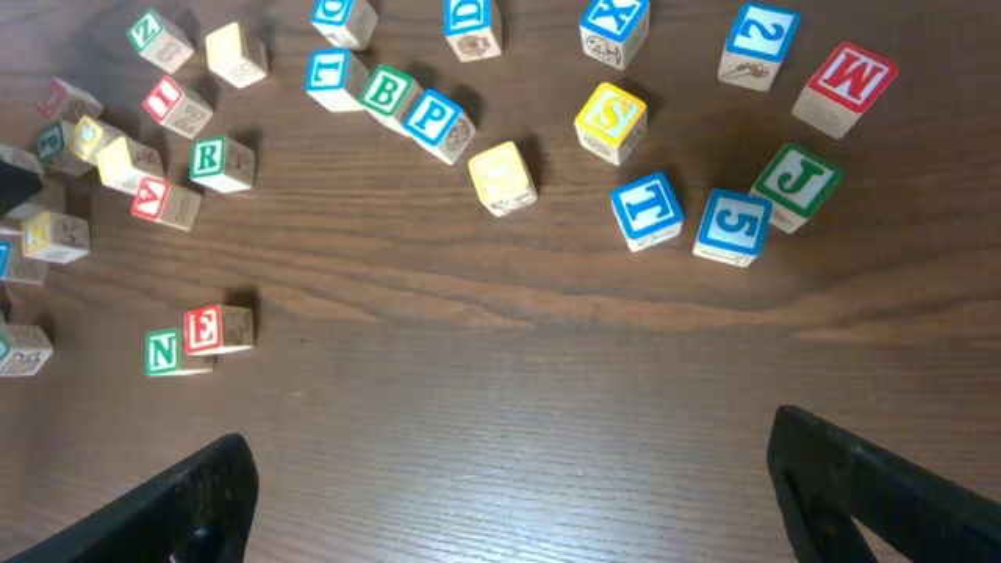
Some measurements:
grip width for the pale-yellow-topped cube seen at column 504, row 177: 3.2 centimetres
the pale-yellow-topped cube seen at column 504, row 177 distance to camera: 29.3 centimetres
